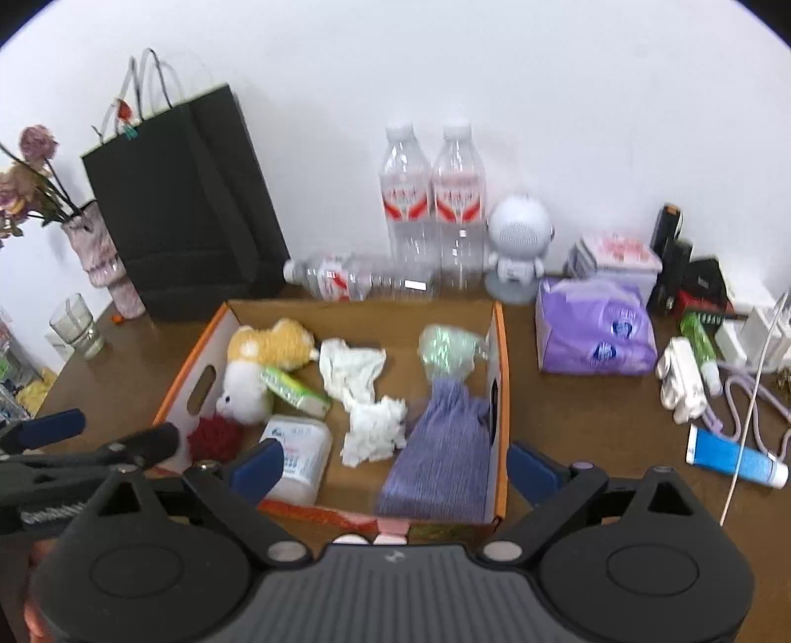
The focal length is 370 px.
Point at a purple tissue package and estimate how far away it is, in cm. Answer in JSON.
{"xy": [593, 326], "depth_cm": 33.8}
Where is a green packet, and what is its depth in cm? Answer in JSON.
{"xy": [293, 390], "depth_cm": 34.3}
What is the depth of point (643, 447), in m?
0.302
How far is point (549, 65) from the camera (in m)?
0.289
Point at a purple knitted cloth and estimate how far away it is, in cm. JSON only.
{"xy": [439, 460], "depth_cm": 29.1}
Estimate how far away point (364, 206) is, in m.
0.481
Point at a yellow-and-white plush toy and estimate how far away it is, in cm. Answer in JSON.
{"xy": [257, 366], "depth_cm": 37.8}
